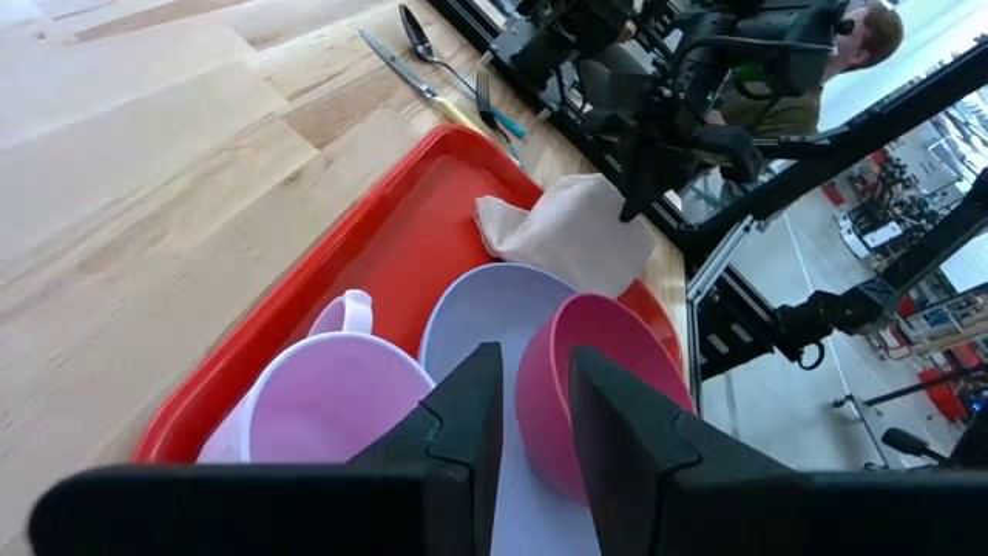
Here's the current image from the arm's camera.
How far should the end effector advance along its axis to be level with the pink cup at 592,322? 247 mm
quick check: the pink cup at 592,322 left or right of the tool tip Right
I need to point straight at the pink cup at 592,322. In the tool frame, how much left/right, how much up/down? Right: 60 mm, down: 101 mm
